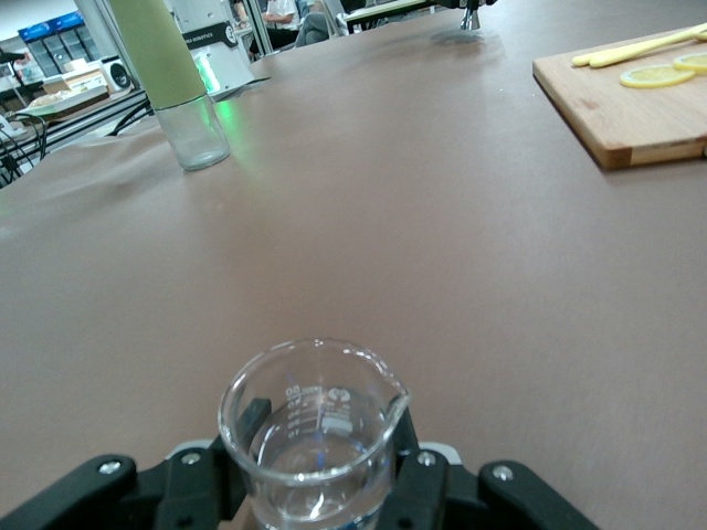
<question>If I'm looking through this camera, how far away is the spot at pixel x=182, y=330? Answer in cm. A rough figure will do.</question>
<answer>approximately 27 centimetres</answer>
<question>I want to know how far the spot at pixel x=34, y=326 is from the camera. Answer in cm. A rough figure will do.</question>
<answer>approximately 32 centimetres</answer>
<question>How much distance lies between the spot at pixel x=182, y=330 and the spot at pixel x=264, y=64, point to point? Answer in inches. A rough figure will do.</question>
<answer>approximately 53 inches</answer>
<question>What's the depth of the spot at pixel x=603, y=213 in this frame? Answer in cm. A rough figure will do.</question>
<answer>approximately 27 centimetres</answer>
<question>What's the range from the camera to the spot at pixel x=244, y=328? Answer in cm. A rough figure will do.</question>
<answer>approximately 26 centimetres</answer>
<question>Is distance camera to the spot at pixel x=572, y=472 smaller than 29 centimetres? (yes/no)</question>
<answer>yes</answer>
